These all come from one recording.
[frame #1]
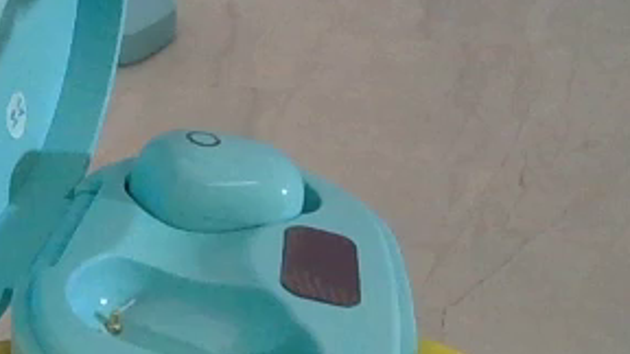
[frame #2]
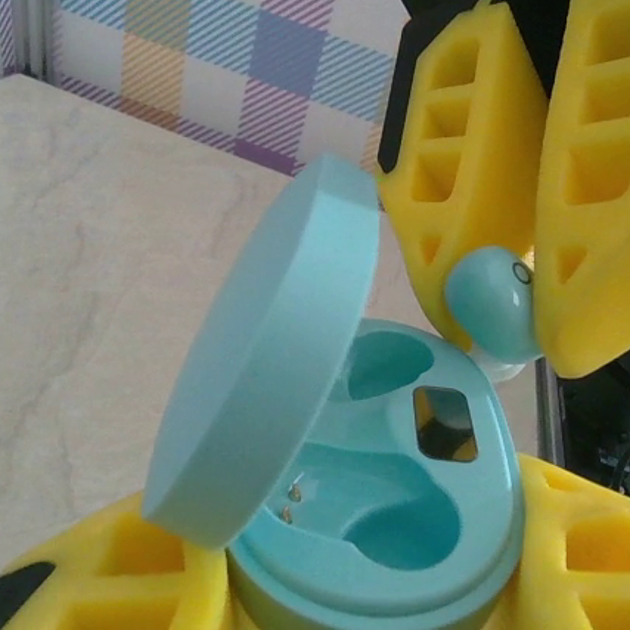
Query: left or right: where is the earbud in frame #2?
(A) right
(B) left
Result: (A) right
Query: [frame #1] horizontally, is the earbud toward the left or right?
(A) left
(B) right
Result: (A) left
